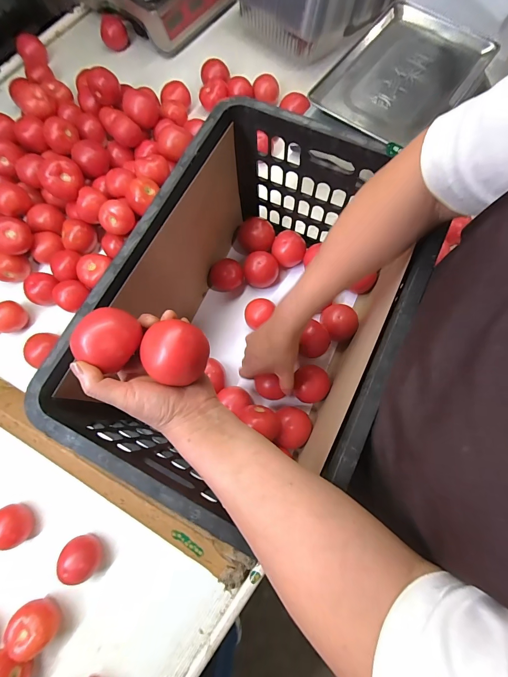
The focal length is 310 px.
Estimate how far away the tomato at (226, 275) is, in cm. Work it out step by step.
Endpoints: (207, 278), (244, 278)
Physical span ≈ 7.2 cm
Span in pixels = 244 - 207 = 37 px
Distance = focal length × physical span / span in pixels = 310 × 7.2 / 37 = 60.3 cm
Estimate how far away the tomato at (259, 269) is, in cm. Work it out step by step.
Endpoints: (261, 251), (261, 288)
Physical span ≈ 7.4 cm
Span in pixels = 288 - 251 = 37 px
Distance = focal length × physical span / span in pixels = 310 × 7.4 / 37 = 62.0 cm
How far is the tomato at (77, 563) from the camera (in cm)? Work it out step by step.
Endpoints: (80, 535), (80, 584)
Physical span ≈ 7.9 cm
Span in pixels = 584 - 535 = 49 px
Distance = focal length × physical span / span in pixels = 310 × 7.9 / 49 = 50.0 cm
